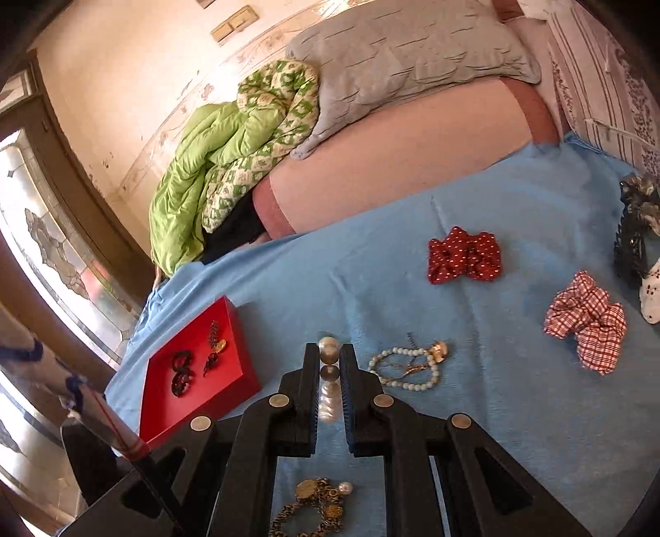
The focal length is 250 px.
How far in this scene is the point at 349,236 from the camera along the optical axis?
463mm

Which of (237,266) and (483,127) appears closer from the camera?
(483,127)

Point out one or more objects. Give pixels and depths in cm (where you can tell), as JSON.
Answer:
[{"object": "green quilt", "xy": [197, 177], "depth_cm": 66.2}, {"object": "grey pillow", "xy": [407, 53]}, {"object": "pearl necklace", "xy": [328, 395]}, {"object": "red checked scrunchie", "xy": [585, 326]}, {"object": "pale bead bracelet", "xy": [406, 367]}, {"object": "red dotted scrunchie", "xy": [463, 256], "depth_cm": 23.8}]

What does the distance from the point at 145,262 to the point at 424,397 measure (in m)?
1.40

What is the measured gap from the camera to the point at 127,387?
45.2 centimetres

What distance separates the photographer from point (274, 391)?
277 millimetres

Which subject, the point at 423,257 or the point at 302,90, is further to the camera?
the point at 302,90

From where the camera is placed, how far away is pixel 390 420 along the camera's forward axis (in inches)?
2.69

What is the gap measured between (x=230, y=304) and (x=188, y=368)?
14.4 centimetres

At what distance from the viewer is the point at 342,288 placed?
0.36 m

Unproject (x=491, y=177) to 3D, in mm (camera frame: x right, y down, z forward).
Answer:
(309, -200, 366)

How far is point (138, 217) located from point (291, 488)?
142.6 cm

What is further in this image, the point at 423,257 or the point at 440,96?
the point at 440,96

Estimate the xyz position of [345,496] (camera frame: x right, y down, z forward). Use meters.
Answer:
(0.016, 0.170, 0.151)

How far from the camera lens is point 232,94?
63.5 centimetres

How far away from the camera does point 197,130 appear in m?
0.59

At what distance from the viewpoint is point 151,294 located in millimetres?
795

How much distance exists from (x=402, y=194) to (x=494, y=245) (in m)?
0.30
